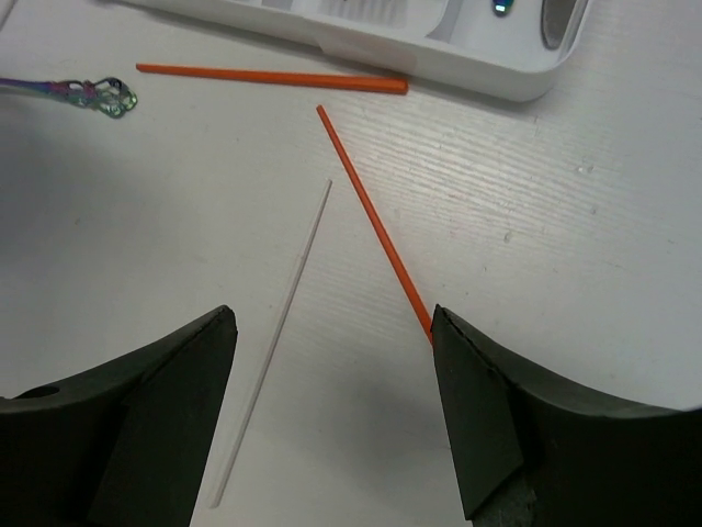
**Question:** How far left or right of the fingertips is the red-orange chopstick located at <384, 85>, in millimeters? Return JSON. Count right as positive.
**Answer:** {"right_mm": 25}

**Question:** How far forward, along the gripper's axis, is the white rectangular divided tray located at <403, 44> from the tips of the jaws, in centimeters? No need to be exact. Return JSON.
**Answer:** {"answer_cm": 14}

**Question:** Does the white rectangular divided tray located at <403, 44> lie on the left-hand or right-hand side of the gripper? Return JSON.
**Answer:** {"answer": "right"}

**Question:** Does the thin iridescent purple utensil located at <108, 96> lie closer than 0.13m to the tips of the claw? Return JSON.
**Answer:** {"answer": false}

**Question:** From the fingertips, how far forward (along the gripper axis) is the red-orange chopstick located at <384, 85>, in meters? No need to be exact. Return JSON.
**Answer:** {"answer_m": 0.16}

